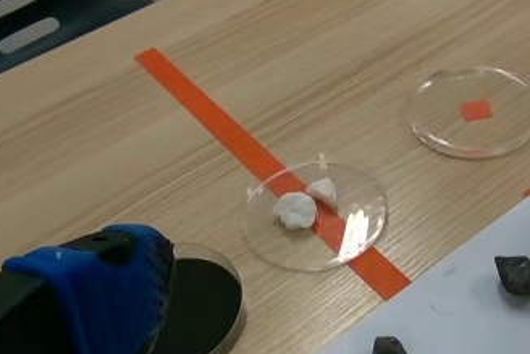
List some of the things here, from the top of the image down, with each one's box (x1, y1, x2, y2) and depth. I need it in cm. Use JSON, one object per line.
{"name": "clear petri dish", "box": [242, 160, 388, 272], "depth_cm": 38.8}
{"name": "white stone", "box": [307, 178, 338, 209], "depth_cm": 39.7}
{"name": "white stone", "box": [273, 192, 317, 230], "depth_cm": 38.6}

